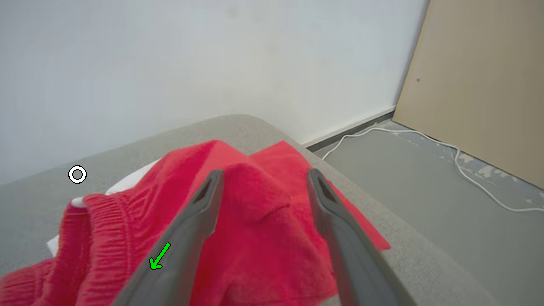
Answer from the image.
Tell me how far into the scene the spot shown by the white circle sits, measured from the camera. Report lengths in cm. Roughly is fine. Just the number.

24

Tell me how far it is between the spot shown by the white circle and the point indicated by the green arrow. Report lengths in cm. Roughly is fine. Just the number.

27

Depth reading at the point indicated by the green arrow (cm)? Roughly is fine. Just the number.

6

